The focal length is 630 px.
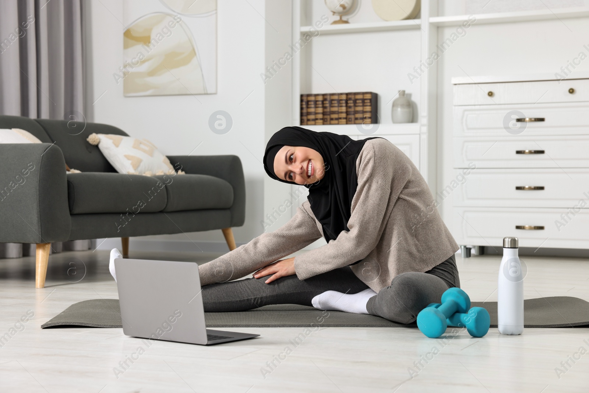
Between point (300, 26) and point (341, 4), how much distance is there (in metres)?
0.32

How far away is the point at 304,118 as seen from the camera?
430cm

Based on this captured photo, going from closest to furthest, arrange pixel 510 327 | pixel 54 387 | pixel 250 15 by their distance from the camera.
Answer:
pixel 54 387, pixel 510 327, pixel 250 15

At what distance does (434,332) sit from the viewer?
154cm

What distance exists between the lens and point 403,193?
5.78 ft

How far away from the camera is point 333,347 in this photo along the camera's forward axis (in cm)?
147

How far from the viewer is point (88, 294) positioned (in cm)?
236

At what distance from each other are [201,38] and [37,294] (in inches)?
90.1

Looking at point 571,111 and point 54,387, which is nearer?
point 54,387

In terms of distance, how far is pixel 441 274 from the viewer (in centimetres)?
177

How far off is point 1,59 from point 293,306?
2.62 m

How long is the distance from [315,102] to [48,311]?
2.64 meters

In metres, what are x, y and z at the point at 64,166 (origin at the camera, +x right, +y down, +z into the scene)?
(-0.94, -0.12, 2.59)

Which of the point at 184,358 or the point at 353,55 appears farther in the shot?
the point at 353,55

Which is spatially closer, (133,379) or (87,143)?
(133,379)

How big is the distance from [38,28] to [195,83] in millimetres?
1015

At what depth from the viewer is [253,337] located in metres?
1.57

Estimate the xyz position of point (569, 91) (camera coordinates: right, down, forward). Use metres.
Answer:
(1.57, -0.60, 3.61)

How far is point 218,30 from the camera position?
4117 mm

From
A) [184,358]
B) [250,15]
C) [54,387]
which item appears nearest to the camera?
[54,387]

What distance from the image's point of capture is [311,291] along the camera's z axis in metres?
1.94

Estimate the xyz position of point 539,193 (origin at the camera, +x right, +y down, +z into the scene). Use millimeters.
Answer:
(1432, -15, 3686)

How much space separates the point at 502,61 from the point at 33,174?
9.78 ft
